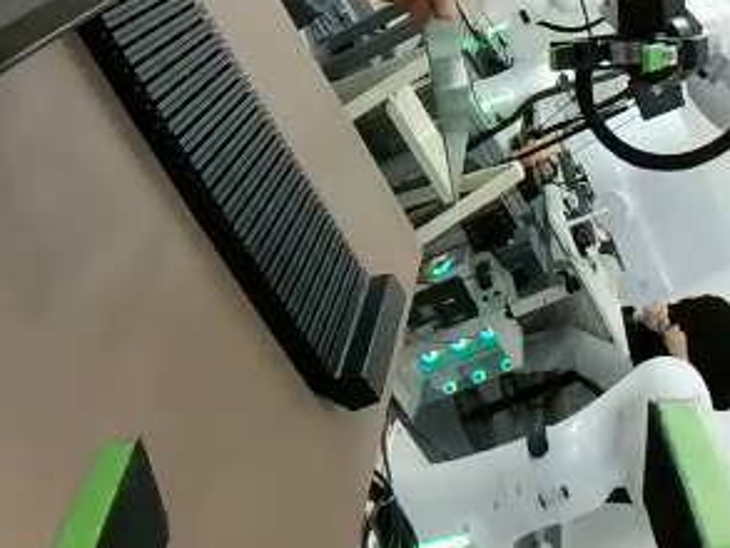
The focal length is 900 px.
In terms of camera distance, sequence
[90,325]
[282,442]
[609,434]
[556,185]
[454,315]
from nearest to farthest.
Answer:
1. [90,325]
2. [282,442]
3. [609,434]
4. [556,185]
5. [454,315]

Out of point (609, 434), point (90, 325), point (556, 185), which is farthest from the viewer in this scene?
point (556, 185)

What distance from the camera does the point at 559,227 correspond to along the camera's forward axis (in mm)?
2663

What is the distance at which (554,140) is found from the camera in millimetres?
2459

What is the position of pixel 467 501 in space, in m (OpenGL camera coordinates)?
(0.118, -0.266, -1.025)

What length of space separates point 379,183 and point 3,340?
66.2cm

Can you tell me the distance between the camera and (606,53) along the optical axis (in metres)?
0.823

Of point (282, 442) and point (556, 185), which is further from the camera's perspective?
point (556, 185)

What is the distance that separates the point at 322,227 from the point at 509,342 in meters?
2.138

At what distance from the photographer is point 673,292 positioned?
8.677 feet

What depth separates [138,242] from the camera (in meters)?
0.605

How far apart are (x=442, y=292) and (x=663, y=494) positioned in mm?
2861

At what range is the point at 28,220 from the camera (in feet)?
1.671

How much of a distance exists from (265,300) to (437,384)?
236.0 cm

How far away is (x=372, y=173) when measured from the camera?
1.059 meters

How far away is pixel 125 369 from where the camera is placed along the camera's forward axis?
1.785 feet

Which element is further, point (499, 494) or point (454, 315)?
point (454, 315)

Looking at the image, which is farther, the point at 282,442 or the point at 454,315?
the point at 454,315

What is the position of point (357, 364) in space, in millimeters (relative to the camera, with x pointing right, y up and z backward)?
(-6, -77, -763)

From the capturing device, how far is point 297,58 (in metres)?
0.993

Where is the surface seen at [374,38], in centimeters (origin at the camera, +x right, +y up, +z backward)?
(3.3, 78.6, -295.1)

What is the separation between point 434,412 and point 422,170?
113.6 cm

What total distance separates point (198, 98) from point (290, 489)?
1.043 ft
